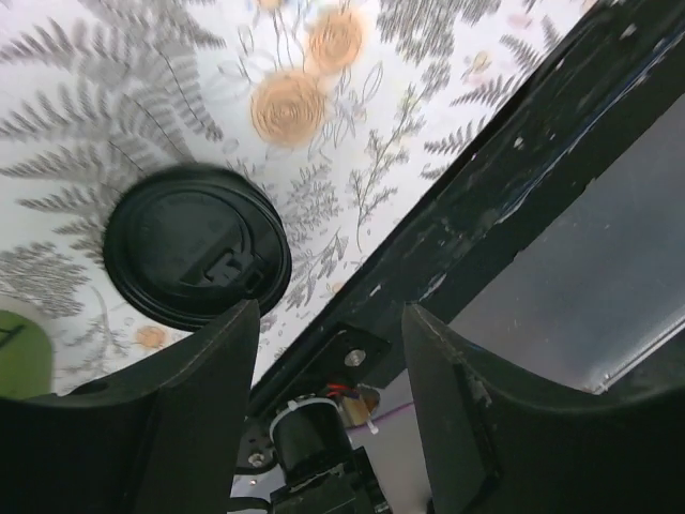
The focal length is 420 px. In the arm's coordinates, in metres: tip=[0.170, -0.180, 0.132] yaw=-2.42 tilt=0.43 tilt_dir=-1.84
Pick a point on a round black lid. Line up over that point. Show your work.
Round black lid: at (196, 245)
Spot straight below the gripper: (270, 199)
Gap right in the image: about -0.040 m
Gap up in the image: about -0.023 m
Image right, in the arm's axes = (cos(yaw), sin(yaw)) = (cos(-2.42), sin(-2.42)) = (-0.751, -0.661)
Image up, in the arm's axes = (-sin(yaw), cos(yaw)) = (0.661, -0.751)
Move = gap right * image right + gap up * image up = -0.040 * (-0.751, -0.661) + (-0.023) * (0.661, -0.751) = (0.015, 0.044) m
Goal = tip + move = (0.170, -0.180) + (0.015, 0.044) = (0.185, -0.136) m
Length of the move = sqrt(0.015^2 + 0.044^2) = 0.046 m
Already lined up (within 0.02 m)? 0.046 >= 0.02, so no
